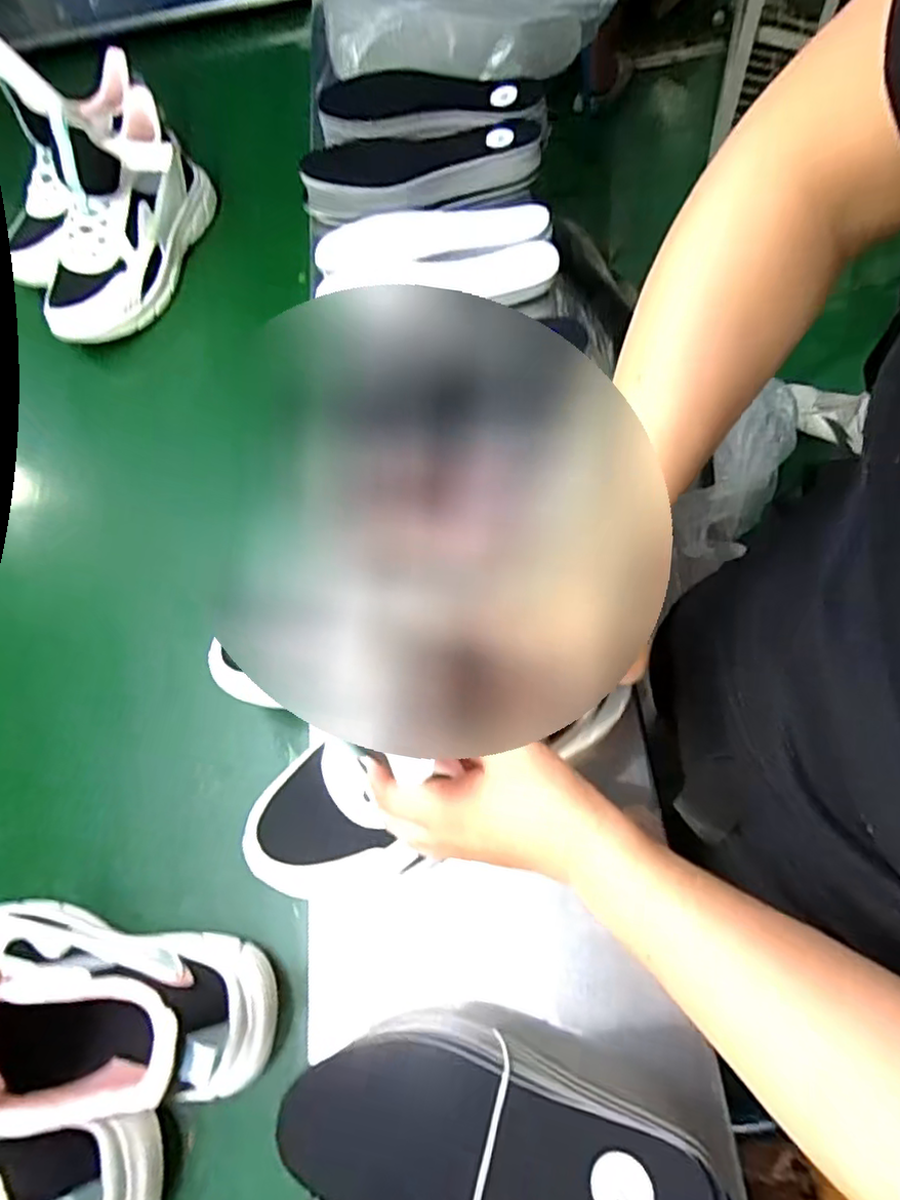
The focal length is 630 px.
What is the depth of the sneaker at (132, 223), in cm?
65.8
